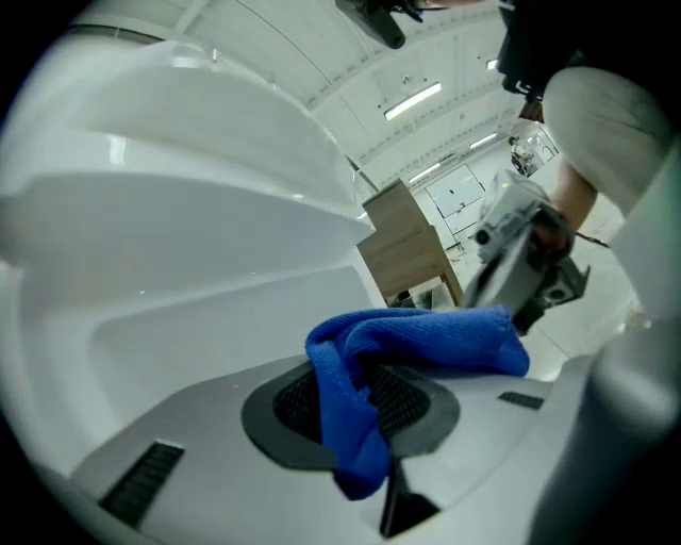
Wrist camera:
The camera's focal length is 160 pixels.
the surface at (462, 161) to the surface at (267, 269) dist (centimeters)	496
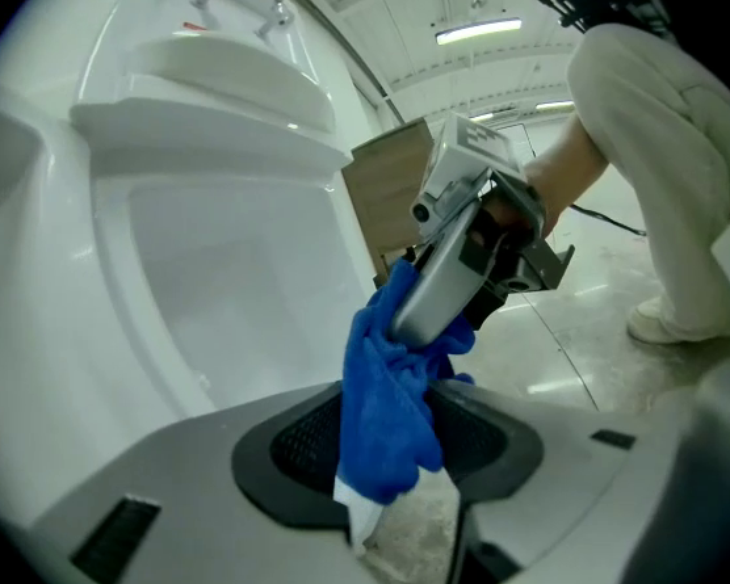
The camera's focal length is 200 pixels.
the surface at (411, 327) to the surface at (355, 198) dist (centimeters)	101
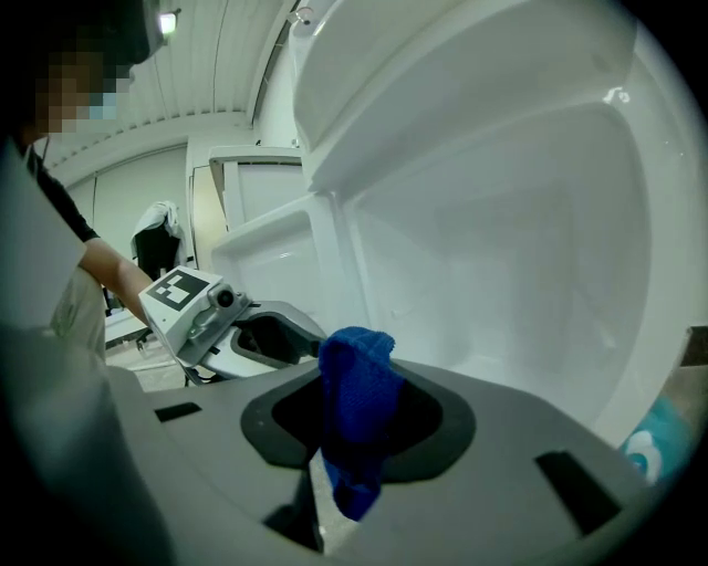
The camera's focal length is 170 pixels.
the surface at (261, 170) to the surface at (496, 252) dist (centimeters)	80
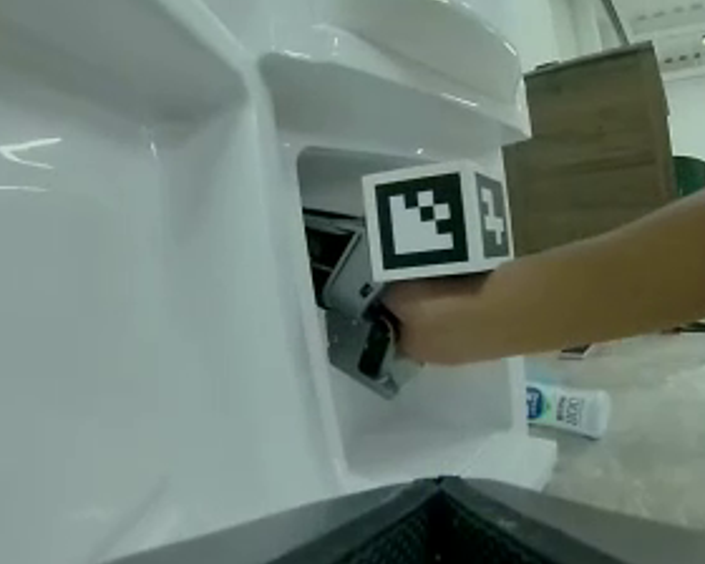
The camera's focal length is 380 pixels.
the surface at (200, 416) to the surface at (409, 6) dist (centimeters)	24
